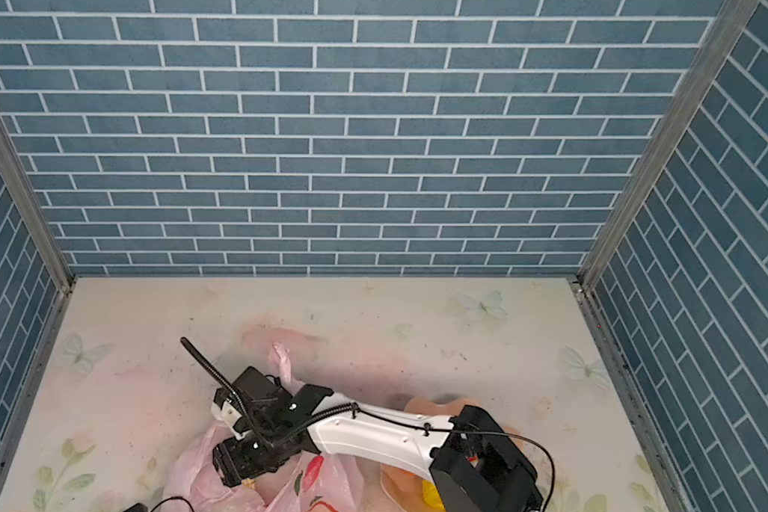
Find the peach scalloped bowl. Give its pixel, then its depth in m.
(405, 489), 0.890 m
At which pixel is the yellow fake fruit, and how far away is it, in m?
(431, 487), 0.545 m
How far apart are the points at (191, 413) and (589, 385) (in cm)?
76.6
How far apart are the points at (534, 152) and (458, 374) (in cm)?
44.3
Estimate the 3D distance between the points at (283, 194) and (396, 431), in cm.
64.1
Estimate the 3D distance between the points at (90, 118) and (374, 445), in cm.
77.3
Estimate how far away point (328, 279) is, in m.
1.235
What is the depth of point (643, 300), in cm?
108.8
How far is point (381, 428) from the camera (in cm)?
61.9
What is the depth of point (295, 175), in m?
1.068
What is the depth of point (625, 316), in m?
1.154
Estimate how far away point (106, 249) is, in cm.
121.2
